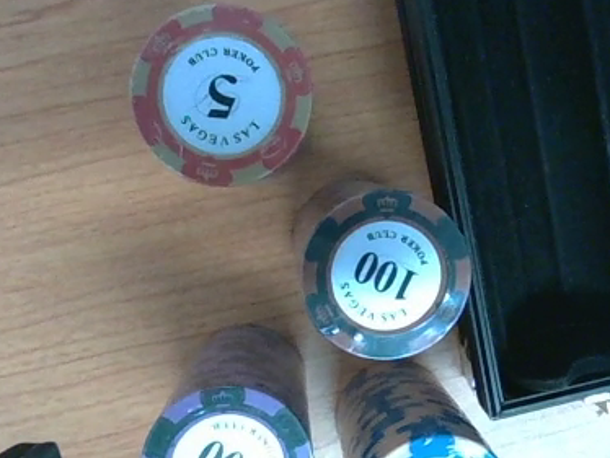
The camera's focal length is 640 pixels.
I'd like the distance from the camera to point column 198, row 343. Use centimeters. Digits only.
21.7
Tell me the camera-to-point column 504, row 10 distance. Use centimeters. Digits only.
19.9
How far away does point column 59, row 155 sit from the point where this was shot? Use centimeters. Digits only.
21.1
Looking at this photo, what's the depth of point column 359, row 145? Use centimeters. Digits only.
21.3
